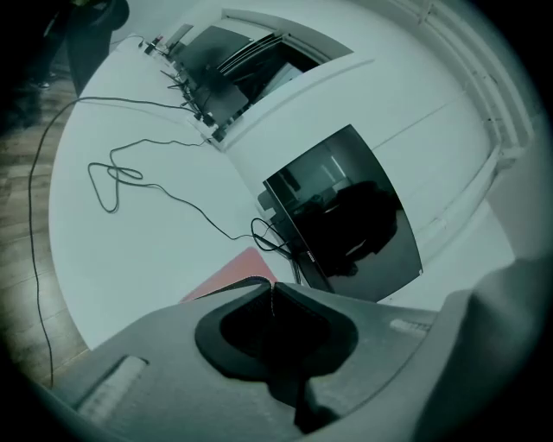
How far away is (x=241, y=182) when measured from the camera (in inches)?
22.85

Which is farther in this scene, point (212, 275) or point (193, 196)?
point (193, 196)

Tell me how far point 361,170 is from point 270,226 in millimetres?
398

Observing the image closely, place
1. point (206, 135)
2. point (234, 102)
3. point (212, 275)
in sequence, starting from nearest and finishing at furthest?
1. point (212, 275)
2. point (206, 135)
3. point (234, 102)

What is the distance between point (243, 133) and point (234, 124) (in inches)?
3.06

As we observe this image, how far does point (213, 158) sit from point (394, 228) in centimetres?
71.0

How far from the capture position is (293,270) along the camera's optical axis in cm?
51.4

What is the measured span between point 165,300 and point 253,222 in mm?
361

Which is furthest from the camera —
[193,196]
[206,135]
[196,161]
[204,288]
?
[206,135]

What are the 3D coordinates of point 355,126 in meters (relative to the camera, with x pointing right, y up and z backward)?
(0.411, 0.468, -0.517)

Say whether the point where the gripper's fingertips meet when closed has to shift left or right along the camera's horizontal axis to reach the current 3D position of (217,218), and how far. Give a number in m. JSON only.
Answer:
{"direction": "left", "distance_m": 0.151}

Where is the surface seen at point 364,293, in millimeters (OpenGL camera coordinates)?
(339, -285, -396)

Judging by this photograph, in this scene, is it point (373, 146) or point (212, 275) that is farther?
point (373, 146)

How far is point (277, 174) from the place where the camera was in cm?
43.6

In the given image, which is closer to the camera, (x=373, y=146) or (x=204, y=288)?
(x=204, y=288)

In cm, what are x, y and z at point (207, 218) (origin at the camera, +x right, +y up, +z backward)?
(-15.3, 0.0, -28.2)

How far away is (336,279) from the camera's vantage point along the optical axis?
1.381 feet

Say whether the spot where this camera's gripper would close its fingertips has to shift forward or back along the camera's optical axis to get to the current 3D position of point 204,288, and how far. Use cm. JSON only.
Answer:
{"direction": "forward", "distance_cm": 7.5}

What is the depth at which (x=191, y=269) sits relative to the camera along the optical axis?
0.19m

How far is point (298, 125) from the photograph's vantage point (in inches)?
23.06

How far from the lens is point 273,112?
0.60 m

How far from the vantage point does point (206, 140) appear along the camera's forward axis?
491 mm

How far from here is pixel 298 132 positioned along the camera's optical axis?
592 mm

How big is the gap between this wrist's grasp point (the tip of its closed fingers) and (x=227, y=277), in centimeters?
17.5

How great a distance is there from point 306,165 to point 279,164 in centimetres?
26.6

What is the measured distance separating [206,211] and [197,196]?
4.4 centimetres

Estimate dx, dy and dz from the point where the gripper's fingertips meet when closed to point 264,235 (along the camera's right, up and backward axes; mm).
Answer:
(-43, -8, -367)
